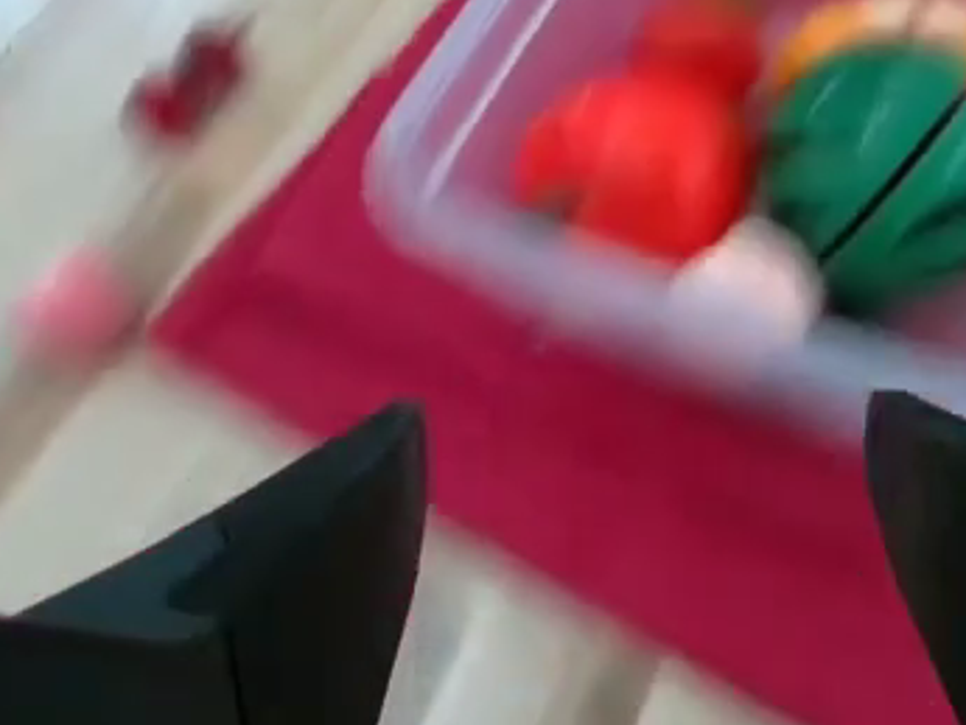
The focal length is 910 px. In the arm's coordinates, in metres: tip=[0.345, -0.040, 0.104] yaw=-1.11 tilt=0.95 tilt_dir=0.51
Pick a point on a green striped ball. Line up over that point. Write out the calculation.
Green striped ball: pixel (903, 158)
Where the gripper would land: (640, 651)
Error right in the picture ≈ 0.060 m
Error up in the picture ≈ 0.083 m
Picture right, in the arm's axes = (cos(yaw), sin(yaw)) = (cos(-1.11), sin(-1.11)) = (0.445, -0.896)
Picture up, in the arm's axes = (-sin(yaw), cos(yaw)) = (0.896, 0.445)
Move = error right * picture right + error up * picture up = 0.060 * (0.445, -0.896) + 0.083 * (0.896, 0.445) = (0.101, -0.017) m
Goal = tip + move = (0.345, -0.040) + (0.101, -0.017) = (0.446, -0.057) m
Distance to move = sqrt(0.101^2 + (-0.017)^2) = 0.102 m
Already lined up (within 0.02 m)? 0.102 >= 0.02, so no
